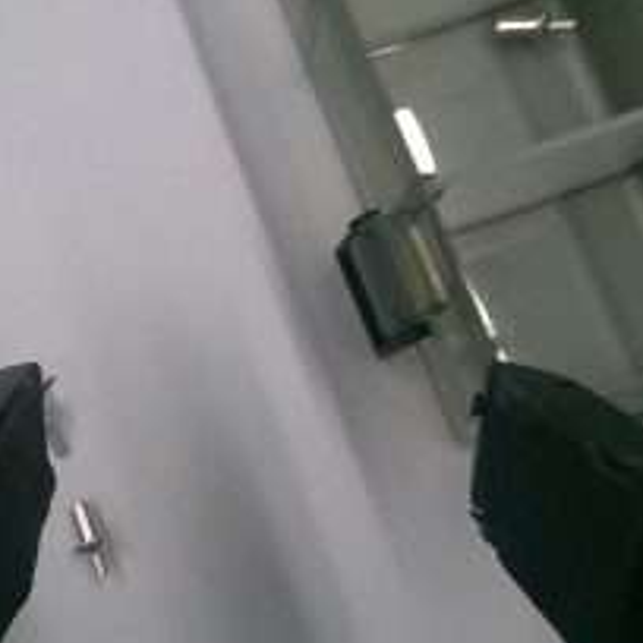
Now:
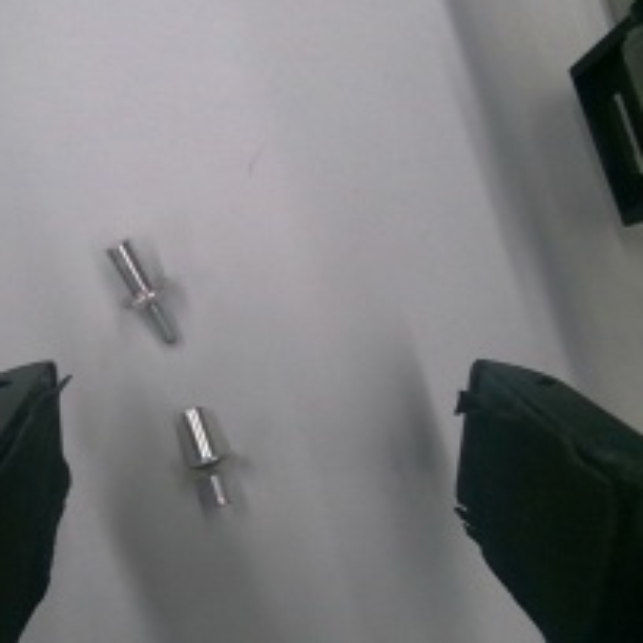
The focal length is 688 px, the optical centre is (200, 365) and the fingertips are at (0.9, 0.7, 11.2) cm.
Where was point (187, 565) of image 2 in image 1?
[79, 627]
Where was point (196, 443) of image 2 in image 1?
[81, 531]
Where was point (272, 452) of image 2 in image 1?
[142, 535]
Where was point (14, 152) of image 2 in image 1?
out of view
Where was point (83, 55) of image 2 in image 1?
out of view
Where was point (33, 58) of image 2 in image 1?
out of view
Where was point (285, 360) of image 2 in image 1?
[149, 465]
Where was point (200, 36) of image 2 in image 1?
[79, 227]
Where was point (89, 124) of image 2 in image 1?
out of view
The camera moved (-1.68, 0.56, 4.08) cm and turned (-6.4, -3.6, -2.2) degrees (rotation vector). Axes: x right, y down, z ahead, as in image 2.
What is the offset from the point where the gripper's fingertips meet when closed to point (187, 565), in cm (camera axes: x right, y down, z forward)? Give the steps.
In image 1: (79, 627)
Lens distortion: small
Without the rotation = (79, 627) rotated by (6.4, 3.6, 2.2) degrees = (118, 537)
Disparity in x = 118 - 187 = -69 px
Pixels from centre = 118 - 200 = -82 px
Depth = (focal length * move right - pixels from centre * move ahead) / disparity = (688 * (-1.68) - (-82) * 4.08) / (-69) = (-1155.84 - (-334.56)) / (-69) = -821.28 / (-69) = 11.9 cm
Right of the camera = (x - centre x) * depth / focal length = (187 - 200) * 11.9 / 688 = -0.2 cm
Down from the camera = (y - centre y) * depth / focal length = (565 - 365) * 11.9 / 688 = 3.5 cm
Offset = (right, down, depth) - fingertips = (-0.2, 3.5, 11.9) - (0.9, 0.7, 11.2) = (-1.1, 2.8, 0.7) cm
If I closed now, would that point be between the fingertips? no
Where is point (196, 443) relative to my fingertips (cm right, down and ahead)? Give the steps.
In image 1: (81, 531)
Lens distortion: small
Without the rotation = (81, 531) rotated by (6.4, 3.6, 2.2) degrees = (122, 447)
Disparity in x = 122 - 196 = -74 px
Pixels from centre = 122 - 200 = -78 px
Depth = (focal length * move right - pixels from centre * move ahead) / disparity = (688 * (-1.68) - (-78) * 4.08) / (-74) = (-1155.84 - (-318.24)) / (-74) = -837.6 / (-74) = 11.3 cm
Right of the camera = (x - centre x) * depth / focal length = (196 - 200) * 11.3 / 688 = -0.1 cm
Down from the camera = (y - centre y) * depth / focal length = (443 - 365) * 11.3 / 688 = 1.3 cm
Offset = (right, down, depth) - fingertips = (-0.1, 1.3, 11.3) - (0.9, 0.7, 11.2) = (-1.0, 0.6, 0.1) cm
If I closed now, would that point be between the fingertips? yes
